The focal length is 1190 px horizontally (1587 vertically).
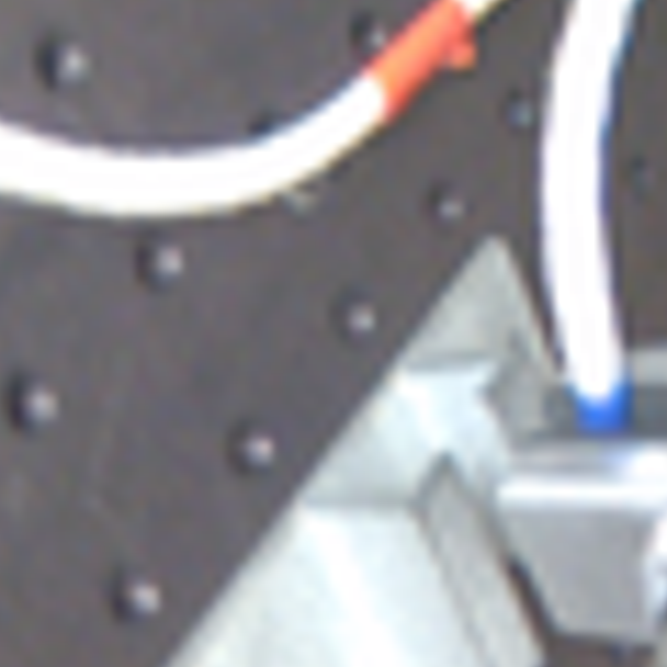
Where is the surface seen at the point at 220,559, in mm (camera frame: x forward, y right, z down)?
(167, -16, 24)

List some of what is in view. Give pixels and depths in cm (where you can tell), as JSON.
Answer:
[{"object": "band", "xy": [446, 39]}, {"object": "fixture", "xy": [356, 616], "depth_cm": 17.7}, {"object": "cable", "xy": [107, 175]}]

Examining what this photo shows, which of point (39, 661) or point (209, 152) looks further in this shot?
point (209, 152)

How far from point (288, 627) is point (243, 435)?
22 millimetres

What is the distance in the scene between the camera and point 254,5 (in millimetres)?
177

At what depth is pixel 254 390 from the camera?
17.3cm

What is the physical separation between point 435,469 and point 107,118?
0.188 ft

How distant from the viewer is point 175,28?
0.168 meters

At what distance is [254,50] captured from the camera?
0.177 metres

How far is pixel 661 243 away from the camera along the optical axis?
0.771ft

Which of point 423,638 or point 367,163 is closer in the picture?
point 423,638

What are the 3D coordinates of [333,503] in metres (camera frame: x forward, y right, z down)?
(0.172, 0.000, 0.019)

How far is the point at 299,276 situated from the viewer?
0.179m

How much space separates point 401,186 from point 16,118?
0.218 feet

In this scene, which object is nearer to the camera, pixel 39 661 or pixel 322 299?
pixel 39 661

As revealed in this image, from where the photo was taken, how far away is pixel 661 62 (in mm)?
240

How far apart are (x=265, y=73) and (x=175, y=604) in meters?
0.061

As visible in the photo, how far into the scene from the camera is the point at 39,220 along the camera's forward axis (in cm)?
15.4
